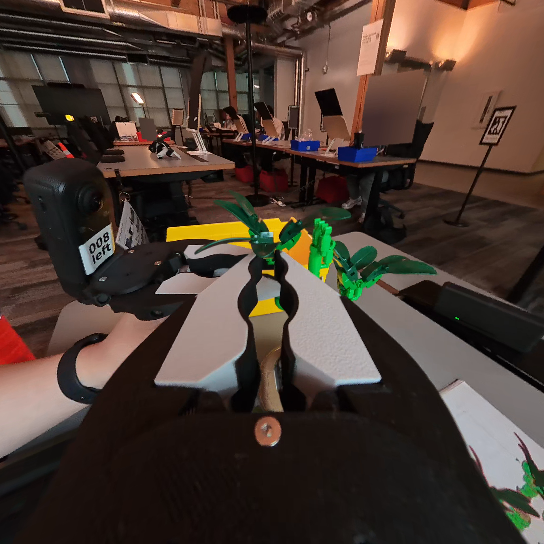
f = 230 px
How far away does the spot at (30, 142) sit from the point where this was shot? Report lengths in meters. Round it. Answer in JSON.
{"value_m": 4.79}
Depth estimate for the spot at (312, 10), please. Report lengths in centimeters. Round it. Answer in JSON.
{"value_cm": 442}
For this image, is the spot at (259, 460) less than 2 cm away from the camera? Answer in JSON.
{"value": false}
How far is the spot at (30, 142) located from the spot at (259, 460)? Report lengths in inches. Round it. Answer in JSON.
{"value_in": 294}
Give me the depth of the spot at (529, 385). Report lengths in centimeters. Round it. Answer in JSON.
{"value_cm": 30}
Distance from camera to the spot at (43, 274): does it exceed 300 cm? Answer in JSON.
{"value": false}
